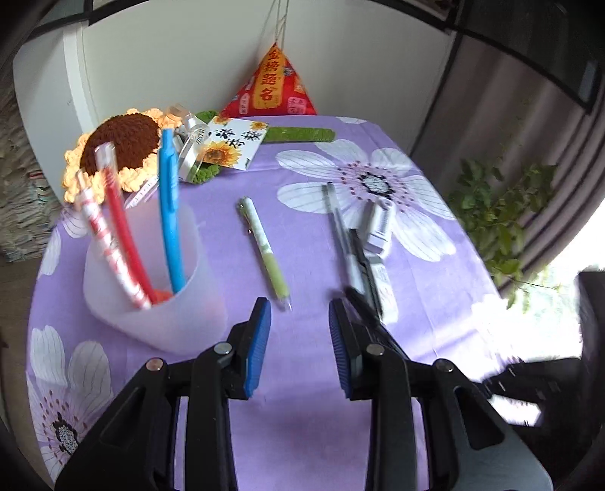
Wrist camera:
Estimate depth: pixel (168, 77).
The depth is 0.383 metres.
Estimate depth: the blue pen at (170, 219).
The depth is 0.109 metres.
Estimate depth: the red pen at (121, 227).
The depth is 0.102 metres.
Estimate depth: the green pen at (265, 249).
The depth is 0.209 metres.
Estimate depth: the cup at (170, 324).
The depth is 0.098 metres.
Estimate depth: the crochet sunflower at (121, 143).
The depth is 0.198 metres.
